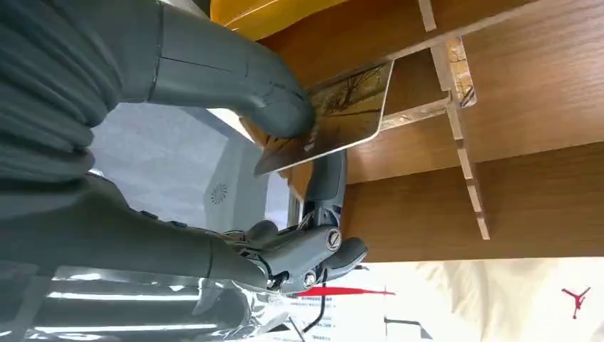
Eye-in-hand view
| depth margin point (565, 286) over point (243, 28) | 39.3cm |
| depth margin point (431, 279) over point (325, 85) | 43.2cm |
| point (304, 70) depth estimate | 14.8cm |
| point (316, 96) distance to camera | 14.3cm |
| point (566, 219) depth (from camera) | 16.6cm |
